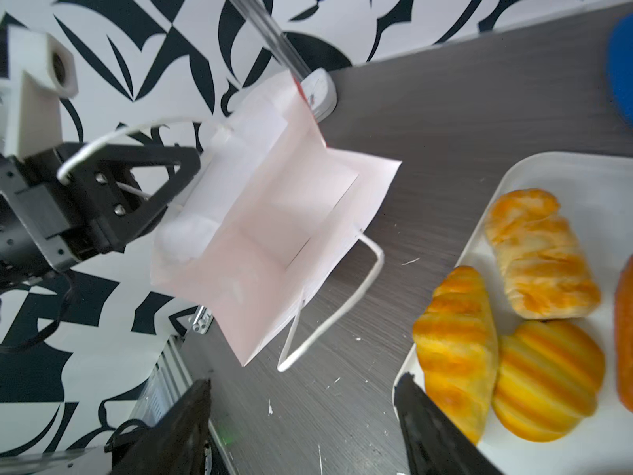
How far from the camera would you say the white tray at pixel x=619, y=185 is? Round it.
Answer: ~25 centimeters.
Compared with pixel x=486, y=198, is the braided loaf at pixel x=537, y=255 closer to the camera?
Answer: Yes.
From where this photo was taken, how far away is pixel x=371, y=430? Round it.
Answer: ~30 centimeters.
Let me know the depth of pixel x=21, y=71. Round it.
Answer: ~16 centimeters.
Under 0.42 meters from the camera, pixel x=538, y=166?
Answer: Yes.
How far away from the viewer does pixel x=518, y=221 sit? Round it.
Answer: ~25 centimeters.
